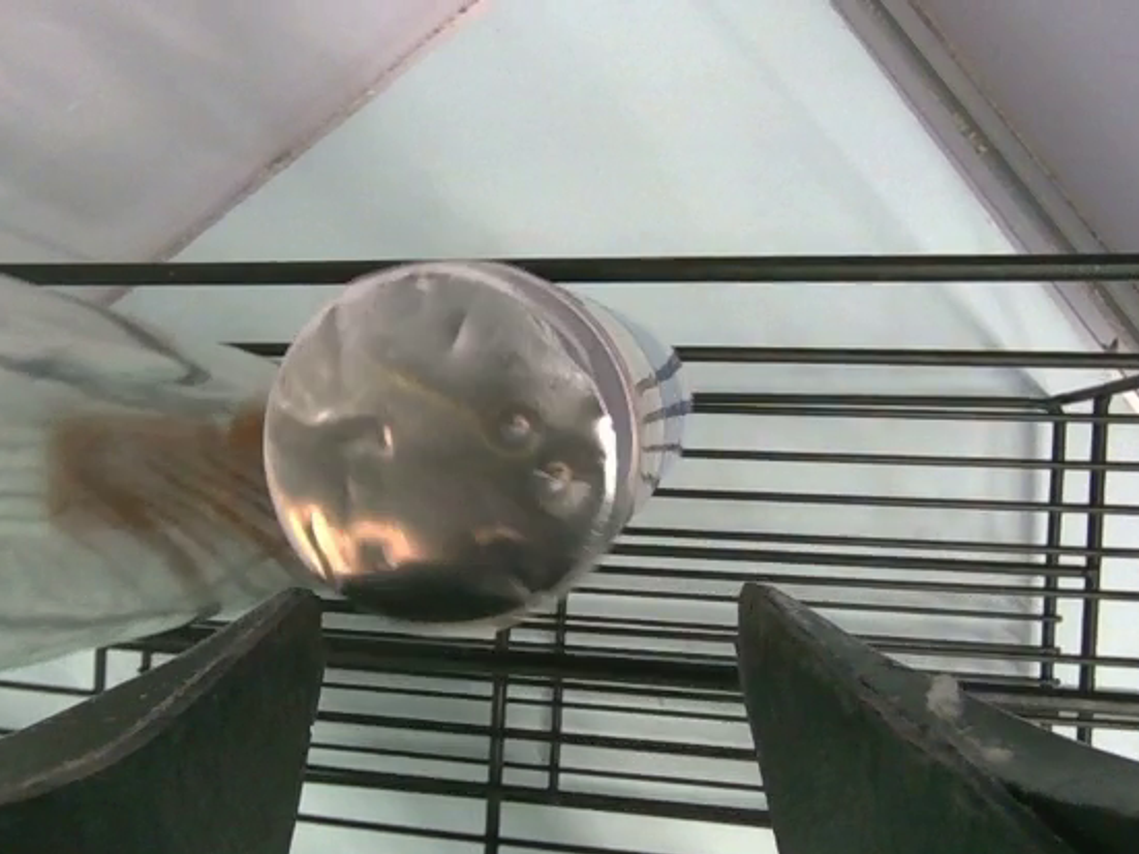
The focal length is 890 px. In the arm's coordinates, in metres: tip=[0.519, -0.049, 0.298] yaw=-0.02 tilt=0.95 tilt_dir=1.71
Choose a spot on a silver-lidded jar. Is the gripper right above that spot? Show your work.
Silver-lidded jar: pixel (455, 435)
Spot straight below the gripper: (529, 602)
Gap right in the picture ≈ -0.006 m
Gap up in the picture ≈ 0.025 m
Picture right, in the arm's axes = (cos(yaw), sin(yaw)) = (cos(-0.02), sin(-0.02)) = (1.000, -0.020)
Picture up, in the arm's axes = (-sin(yaw), cos(yaw)) = (0.020, 1.000)
Move = gap right * picture right + gap up * picture up = -0.006 * (1.000, -0.020) + 0.025 * (0.020, 1.000) = (-0.005, 0.025) m
Goal = tip + move = (0.519, -0.049) + (-0.005, 0.025) = (0.514, -0.024) m
Length of the move = sqrt((-0.005)^2 + 0.025^2) = 0.025 m
Lined up (within 0.02 m)? 0.025 >= 0.02, so no
